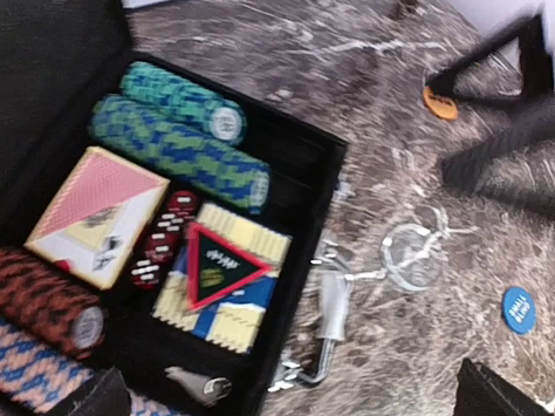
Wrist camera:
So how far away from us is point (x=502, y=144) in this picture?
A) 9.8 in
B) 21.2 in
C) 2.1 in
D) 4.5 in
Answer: D
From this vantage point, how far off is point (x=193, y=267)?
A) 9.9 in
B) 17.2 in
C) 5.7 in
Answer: A
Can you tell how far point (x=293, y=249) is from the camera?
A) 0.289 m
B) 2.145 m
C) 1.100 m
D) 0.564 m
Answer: A
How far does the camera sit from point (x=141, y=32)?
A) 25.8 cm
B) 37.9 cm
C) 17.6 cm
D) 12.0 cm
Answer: B
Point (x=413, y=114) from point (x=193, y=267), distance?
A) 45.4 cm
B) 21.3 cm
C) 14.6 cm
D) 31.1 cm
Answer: D
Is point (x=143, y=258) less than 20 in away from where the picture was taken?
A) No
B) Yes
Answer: B
